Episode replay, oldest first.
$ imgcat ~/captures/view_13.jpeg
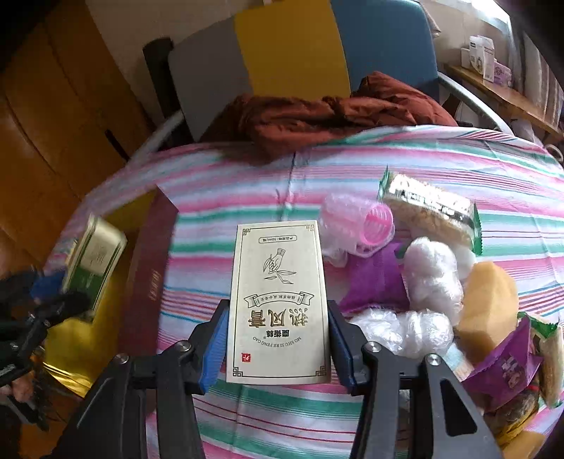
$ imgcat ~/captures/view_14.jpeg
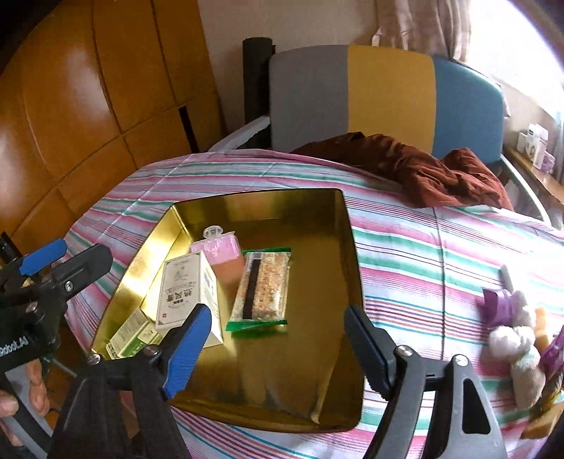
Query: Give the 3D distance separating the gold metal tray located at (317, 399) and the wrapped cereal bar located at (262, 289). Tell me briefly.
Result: 12.5 cm
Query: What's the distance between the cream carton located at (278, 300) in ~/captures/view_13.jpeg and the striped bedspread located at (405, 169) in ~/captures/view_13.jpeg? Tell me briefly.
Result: Approximately 23.7 cm.
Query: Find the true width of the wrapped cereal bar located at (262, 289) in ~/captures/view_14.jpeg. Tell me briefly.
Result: Looks like 5.4 cm.
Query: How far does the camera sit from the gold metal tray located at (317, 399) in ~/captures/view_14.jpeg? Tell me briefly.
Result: Depth: 15.9 cm.
